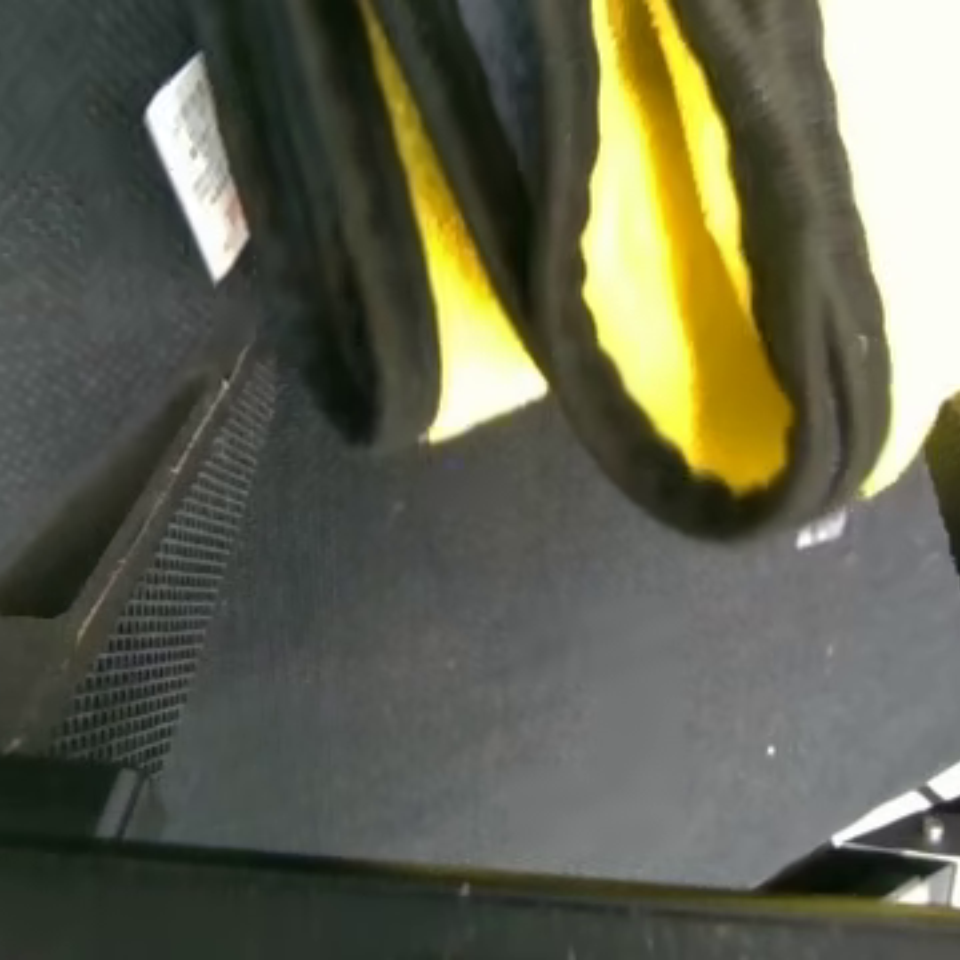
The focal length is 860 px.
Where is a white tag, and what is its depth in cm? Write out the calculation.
Position in the image: (201, 161)
Endpoints: (171, 78), (221, 277)
Size in pixels = √((221 − 171)² + (277 − 78)²) = 205 px
Actual size ≈ 2.6 cm
Depth = focal length × actual size ÷ size in pixels = 860 × 2.6 ÷ 205 = 10.9 cm
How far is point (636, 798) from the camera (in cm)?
24.3
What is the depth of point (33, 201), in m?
0.111
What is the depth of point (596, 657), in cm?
20.8
